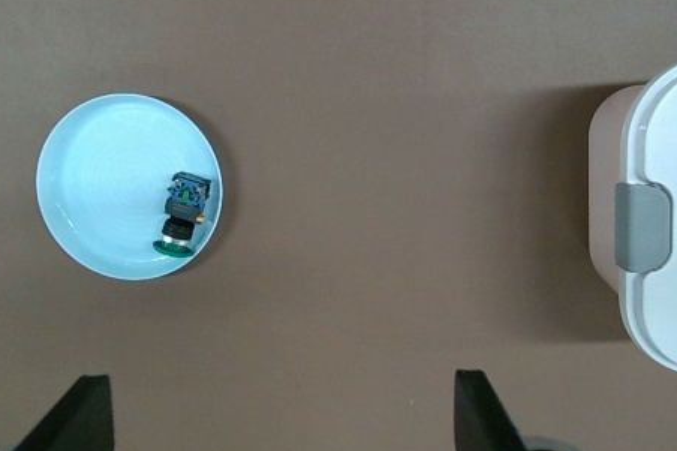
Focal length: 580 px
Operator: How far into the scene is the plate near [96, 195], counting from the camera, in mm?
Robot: approximately 582mm
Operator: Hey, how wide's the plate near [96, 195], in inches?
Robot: approximately 7.2in
